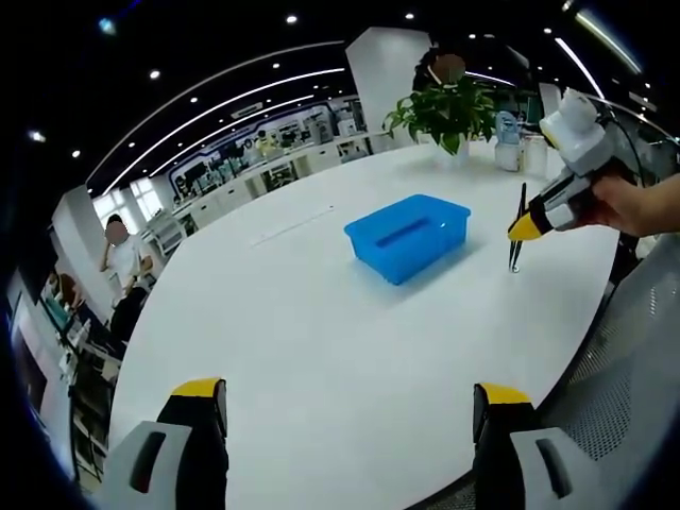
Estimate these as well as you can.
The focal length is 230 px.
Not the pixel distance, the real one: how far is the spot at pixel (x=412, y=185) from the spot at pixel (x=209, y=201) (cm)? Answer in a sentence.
A straight line from the spot at pixel (x=412, y=185) to the spot at pixel (x=209, y=201) would be 238.5 cm long.
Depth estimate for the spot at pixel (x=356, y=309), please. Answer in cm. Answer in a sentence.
The camera depth at the spot at pixel (x=356, y=309) is 27.9 cm.
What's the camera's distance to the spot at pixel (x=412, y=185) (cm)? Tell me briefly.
The spot at pixel (x=412, y=185) sits 56.9 cm from the camera.
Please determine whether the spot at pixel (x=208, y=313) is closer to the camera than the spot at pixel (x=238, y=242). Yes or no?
Yes.
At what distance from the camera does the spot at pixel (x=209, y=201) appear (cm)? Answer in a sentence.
The distance from the camera to the spot at pixel (x=209, y=201) is 205.9 cm.
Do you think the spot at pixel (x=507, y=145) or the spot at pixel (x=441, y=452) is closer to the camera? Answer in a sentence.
In the depth comparison of the spot at pixel (x=507, y=145) and the spot at pixel (x=441, y=452), the closer one is the spot at pixel (x=441, y=452).
